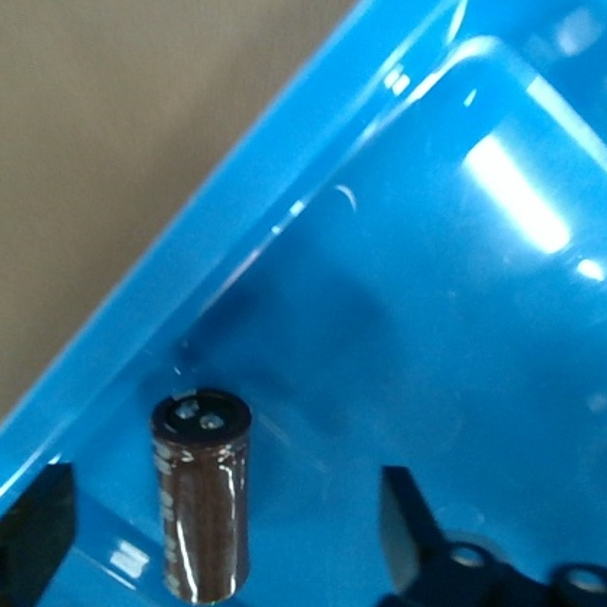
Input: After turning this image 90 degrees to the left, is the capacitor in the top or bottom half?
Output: Bottom.
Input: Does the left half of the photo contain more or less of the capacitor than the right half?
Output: More.
